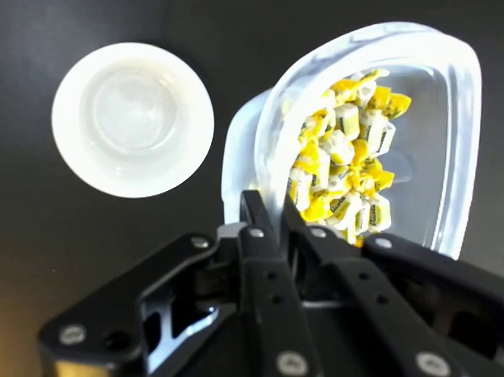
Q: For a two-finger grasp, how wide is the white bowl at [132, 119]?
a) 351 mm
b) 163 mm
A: b)
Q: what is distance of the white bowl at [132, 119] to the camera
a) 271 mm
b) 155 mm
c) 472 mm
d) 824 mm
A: c)
